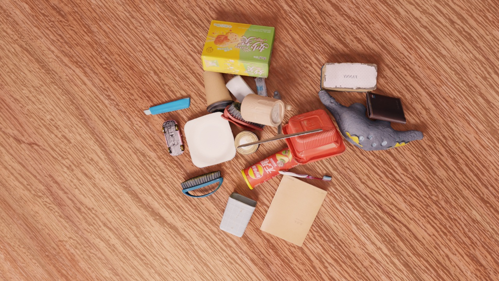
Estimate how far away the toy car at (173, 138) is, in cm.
119.7
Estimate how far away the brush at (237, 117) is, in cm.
113.1
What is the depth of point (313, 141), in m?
1.047
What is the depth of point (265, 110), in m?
1.018
